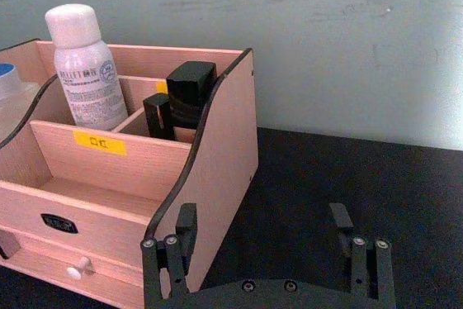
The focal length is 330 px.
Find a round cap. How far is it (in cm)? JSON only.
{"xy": [73, 26], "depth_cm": 24.0}
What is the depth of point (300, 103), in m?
0.421
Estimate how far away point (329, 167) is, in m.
0.357
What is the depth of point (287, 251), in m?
0.267
